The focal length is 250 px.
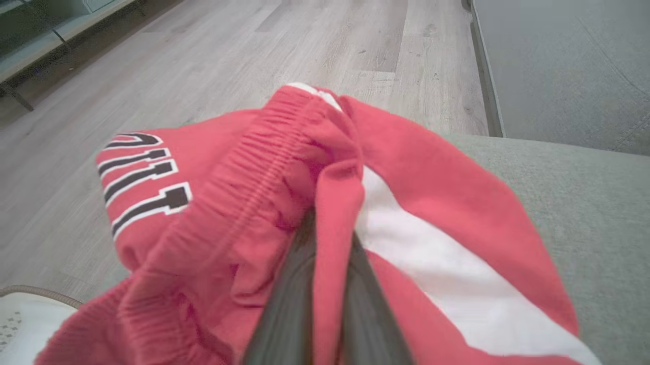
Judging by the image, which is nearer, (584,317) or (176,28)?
(584,317)

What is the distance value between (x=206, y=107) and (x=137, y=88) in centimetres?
42.9

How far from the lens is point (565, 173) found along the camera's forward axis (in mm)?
172

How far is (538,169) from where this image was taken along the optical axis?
178 mm

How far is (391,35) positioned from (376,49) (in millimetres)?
144

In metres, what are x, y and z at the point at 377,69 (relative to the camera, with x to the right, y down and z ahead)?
(0.200, -0.481, 0.954)

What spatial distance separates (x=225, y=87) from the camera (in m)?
0.987

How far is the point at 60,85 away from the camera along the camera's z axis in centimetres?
116.9

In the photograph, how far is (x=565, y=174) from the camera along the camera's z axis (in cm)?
17.1

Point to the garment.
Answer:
(244, 213)

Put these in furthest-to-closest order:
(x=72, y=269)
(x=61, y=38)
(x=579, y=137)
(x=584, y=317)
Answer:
(x=61, y=38), (x=72, y=269), (x=579, y=137), (x=584, y=317)

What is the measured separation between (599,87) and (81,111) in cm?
158.8

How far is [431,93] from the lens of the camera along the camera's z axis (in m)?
0.841

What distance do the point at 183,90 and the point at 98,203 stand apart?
54.7cm

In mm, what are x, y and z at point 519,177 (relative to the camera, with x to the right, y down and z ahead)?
(139, -12, 173)

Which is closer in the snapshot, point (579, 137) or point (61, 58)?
point (579, 137)

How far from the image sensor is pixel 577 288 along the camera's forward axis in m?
0.122

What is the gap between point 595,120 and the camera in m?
0.313
